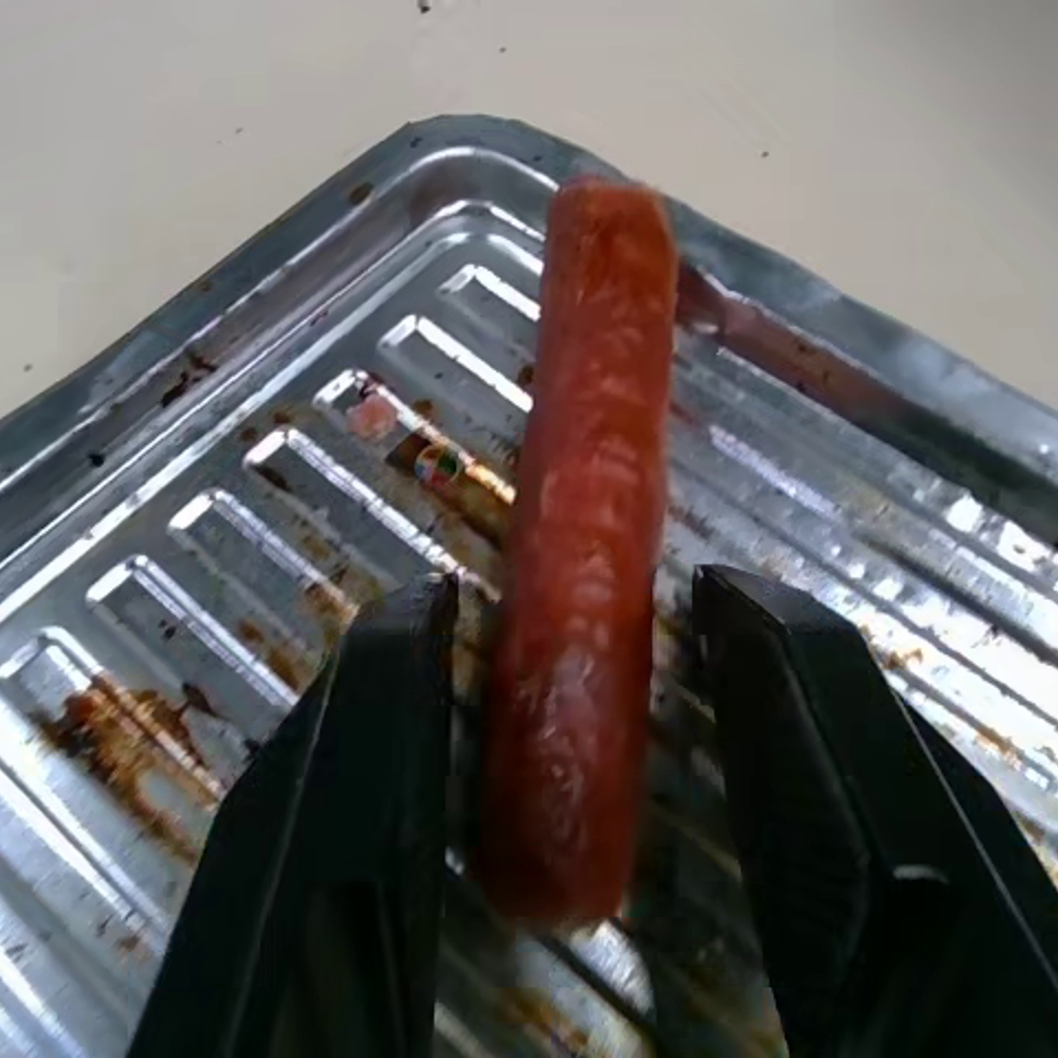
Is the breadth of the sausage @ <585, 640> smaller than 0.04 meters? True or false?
True.

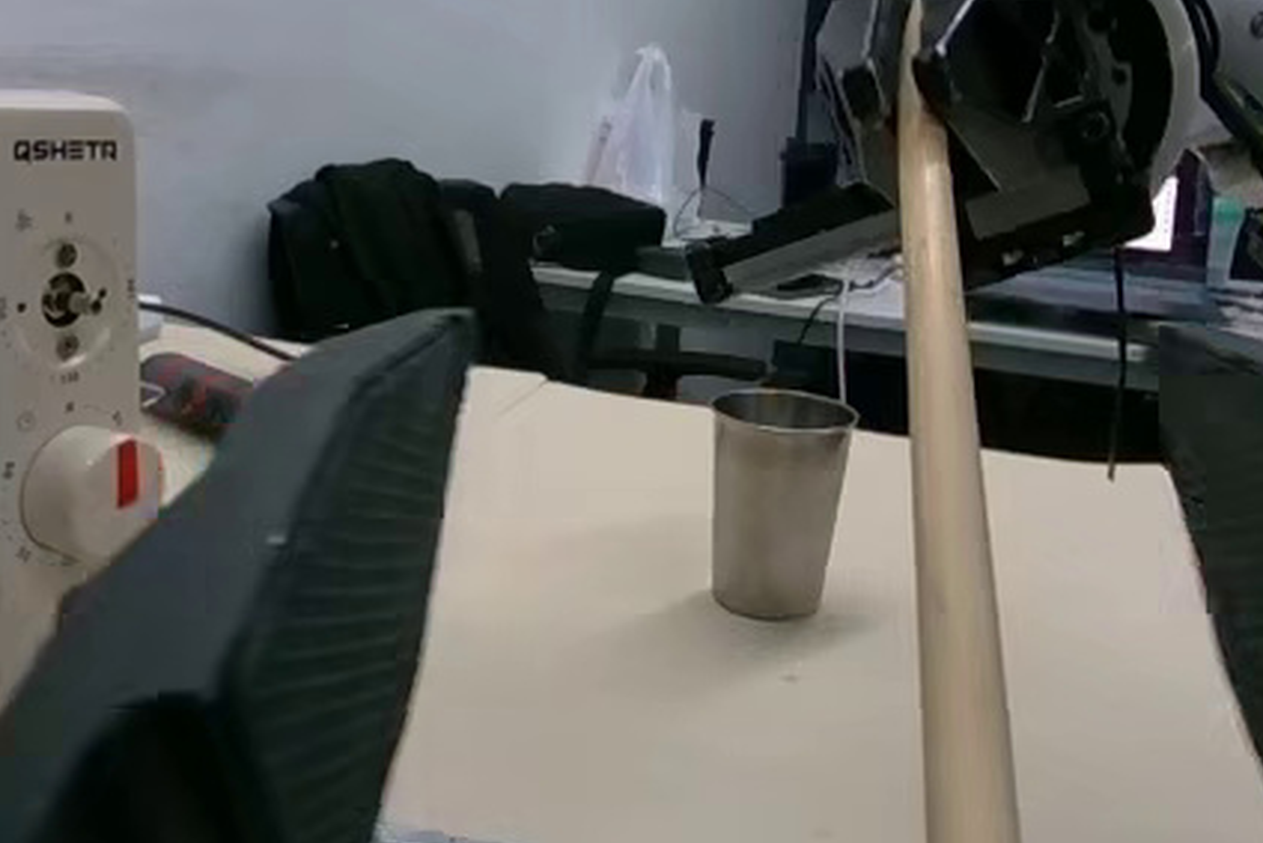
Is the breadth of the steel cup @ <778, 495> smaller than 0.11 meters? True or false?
True.

